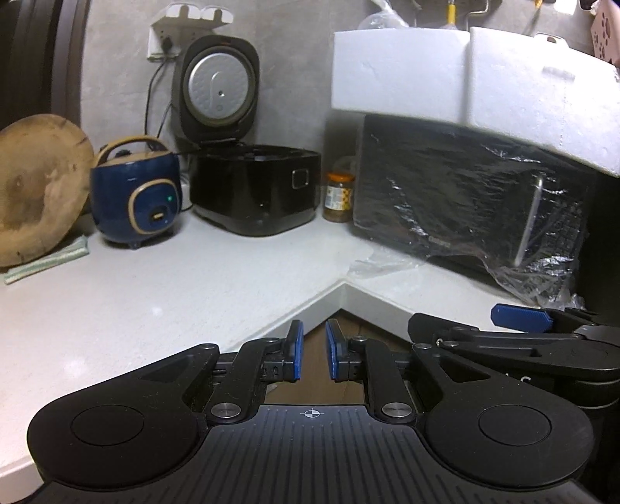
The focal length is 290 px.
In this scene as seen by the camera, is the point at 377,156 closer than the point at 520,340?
No

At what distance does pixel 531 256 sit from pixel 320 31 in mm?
755

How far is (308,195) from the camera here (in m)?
0.644

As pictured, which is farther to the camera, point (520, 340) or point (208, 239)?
point (208, 239)

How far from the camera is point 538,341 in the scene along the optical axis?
9.8 centimetres

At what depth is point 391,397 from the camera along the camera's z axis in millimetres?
66

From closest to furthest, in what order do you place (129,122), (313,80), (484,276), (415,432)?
(415,432)
(484,276)
(129,122)
(313,80)

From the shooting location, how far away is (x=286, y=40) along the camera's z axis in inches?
27.81

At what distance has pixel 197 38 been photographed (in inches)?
23.81

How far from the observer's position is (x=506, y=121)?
0.314m

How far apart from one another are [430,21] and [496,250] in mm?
677

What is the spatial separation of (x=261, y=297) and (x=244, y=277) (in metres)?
0.067

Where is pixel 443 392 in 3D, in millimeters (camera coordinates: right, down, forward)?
(34, 35, 64)

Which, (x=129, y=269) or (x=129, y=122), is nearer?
(x=129, y=269)

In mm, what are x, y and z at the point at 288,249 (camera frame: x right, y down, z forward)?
(-45, -14, 575)

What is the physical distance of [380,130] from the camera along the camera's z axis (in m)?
0.507

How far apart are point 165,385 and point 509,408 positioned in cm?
8.9

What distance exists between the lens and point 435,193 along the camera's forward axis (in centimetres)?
48.0

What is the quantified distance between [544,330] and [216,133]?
811 millimetres

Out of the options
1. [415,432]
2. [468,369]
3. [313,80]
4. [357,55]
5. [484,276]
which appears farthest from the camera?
[313,80]

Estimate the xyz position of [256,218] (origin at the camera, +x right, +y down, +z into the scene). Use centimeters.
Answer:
(-11.1, -7.6, 58.2)

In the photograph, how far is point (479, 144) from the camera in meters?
0.375

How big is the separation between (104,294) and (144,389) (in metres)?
0.447
